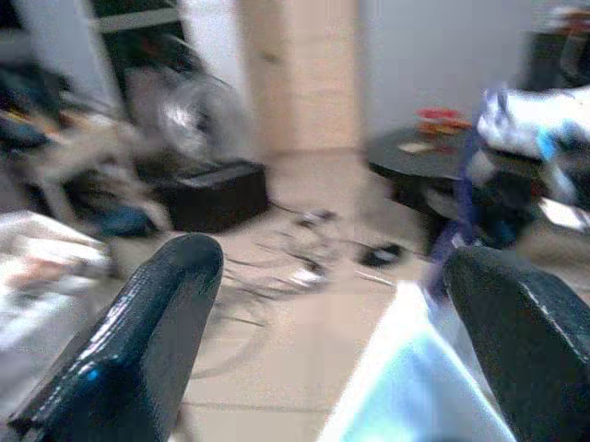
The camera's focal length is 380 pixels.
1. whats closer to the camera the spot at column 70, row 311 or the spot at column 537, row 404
spot at column 537, row 404
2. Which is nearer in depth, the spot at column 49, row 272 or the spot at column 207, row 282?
spot at column 207, row 282
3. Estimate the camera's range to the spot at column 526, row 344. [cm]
7.0
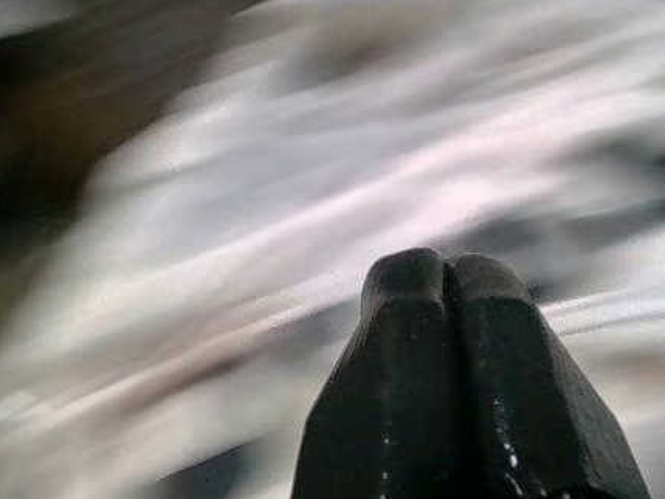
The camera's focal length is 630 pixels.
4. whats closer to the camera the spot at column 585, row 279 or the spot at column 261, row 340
spot at column 585, row 279
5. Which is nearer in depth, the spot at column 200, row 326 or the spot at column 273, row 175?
spot at column 200, row 326
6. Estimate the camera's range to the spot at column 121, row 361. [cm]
25.9
